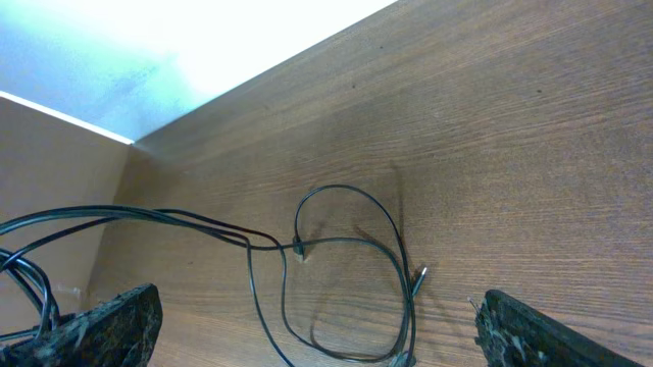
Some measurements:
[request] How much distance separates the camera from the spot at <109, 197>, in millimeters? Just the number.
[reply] 890
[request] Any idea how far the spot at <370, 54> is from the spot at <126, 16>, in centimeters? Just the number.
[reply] 39.6
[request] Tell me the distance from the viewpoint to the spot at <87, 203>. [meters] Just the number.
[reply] 0.849
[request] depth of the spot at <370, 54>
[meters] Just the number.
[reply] 0.448
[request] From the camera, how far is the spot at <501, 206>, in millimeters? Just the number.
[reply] 282
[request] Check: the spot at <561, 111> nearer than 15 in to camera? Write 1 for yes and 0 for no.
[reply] 1
